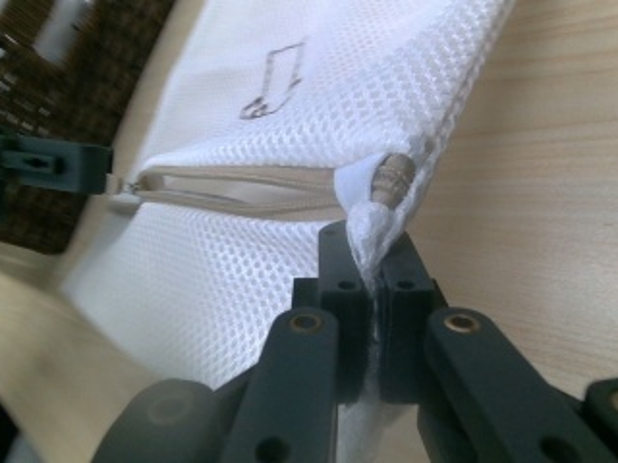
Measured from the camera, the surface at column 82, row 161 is 20 centimetres away.
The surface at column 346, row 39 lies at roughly 22 centimetres from the camera.
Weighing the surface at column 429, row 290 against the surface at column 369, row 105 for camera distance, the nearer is the surface at column 429, row 290.
